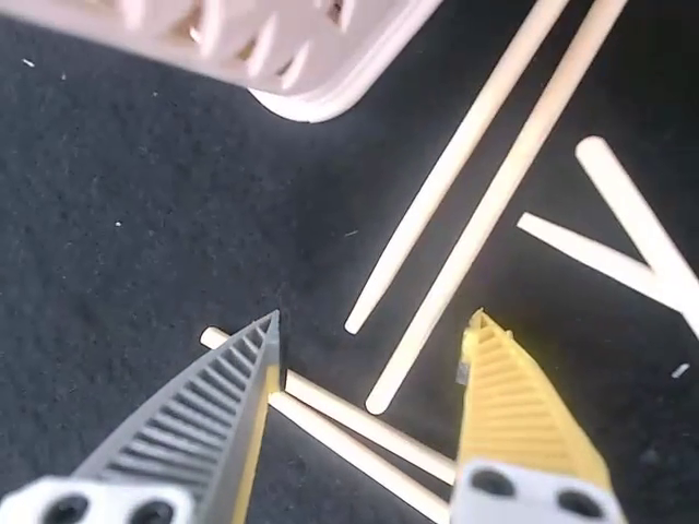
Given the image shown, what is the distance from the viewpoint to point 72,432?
0.185m

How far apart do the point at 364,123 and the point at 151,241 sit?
0.264ft

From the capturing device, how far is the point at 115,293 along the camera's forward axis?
0.560 feet

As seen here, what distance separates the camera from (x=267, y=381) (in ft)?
0.372

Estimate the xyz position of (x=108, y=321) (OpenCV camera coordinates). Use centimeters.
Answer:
(-7.9, 2.3, 17.3)

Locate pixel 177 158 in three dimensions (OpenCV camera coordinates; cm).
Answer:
(-5.0, -3.0, 15.6)

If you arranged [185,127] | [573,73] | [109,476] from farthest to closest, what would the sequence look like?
1. [185,127]
2. [573,73]
3. [109,476]

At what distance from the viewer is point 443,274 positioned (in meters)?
0.130

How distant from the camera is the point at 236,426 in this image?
0.091m

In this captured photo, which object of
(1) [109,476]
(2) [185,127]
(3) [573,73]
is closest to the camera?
(1) [109,476]

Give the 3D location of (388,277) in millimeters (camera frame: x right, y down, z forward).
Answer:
(14, 6, 135)

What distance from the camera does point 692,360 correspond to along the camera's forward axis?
0.113 meters

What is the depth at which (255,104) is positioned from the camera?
0.144 meters

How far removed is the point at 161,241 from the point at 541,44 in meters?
0.123

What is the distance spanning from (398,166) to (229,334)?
0.074 metres

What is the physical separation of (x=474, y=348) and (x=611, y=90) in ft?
0.218

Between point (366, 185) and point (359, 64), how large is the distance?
30mm

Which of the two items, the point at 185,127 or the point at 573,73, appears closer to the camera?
the point at 573,73

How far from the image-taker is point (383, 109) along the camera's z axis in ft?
0.429

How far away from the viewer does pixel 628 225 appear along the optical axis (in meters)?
0.114

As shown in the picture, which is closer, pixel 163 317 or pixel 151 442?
pixel 151 442

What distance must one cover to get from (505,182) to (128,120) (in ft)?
0.389

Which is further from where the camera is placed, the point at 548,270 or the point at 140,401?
the point at 140,401
